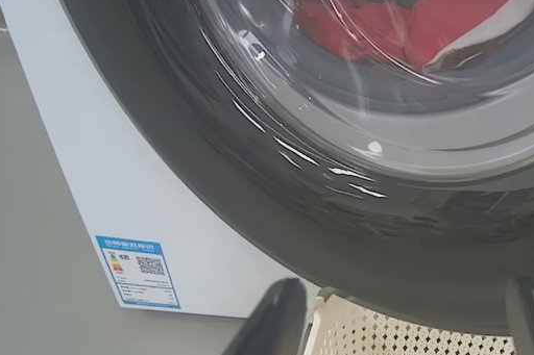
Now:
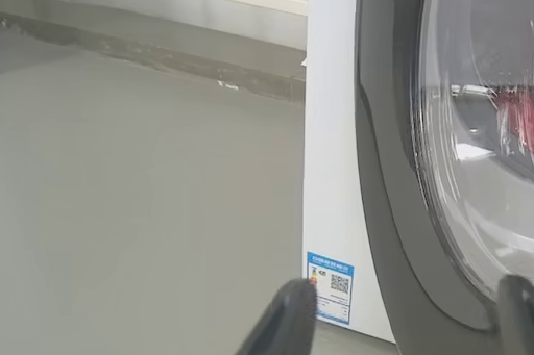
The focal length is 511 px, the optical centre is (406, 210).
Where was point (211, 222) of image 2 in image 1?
out of view
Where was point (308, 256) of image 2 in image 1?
[98, 241]
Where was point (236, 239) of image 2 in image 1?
[30, 227]
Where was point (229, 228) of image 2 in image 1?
[20, 214]
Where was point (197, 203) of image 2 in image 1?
out of view
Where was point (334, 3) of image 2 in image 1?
out of view
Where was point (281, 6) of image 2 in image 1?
out of view
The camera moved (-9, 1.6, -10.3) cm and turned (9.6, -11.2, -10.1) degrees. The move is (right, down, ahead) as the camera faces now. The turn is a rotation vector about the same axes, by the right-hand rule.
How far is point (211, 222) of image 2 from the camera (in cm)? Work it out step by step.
In image 1: out of view, so can't triangulate
Depth ≈ 90.0 cm
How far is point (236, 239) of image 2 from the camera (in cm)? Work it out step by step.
In image 1: (30, 227)
Lens distortion: too large to triangulate
Depth ≈ 86.7 cm
